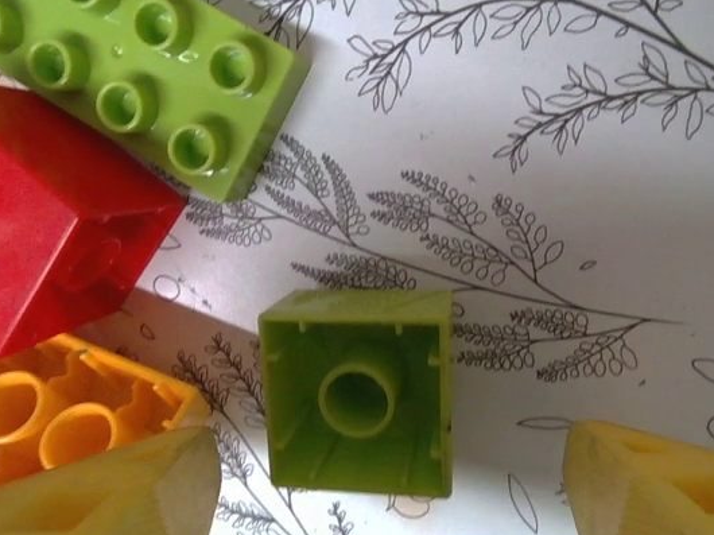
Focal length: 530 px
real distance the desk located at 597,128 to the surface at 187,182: 7.7 cm
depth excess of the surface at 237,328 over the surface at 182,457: 3.4 cm
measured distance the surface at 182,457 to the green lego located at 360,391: 3.4 cm
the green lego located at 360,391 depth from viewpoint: 10.2 cm
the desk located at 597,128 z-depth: 9.2 cm
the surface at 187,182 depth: 10.1 cm
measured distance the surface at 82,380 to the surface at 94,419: 1.0 cm
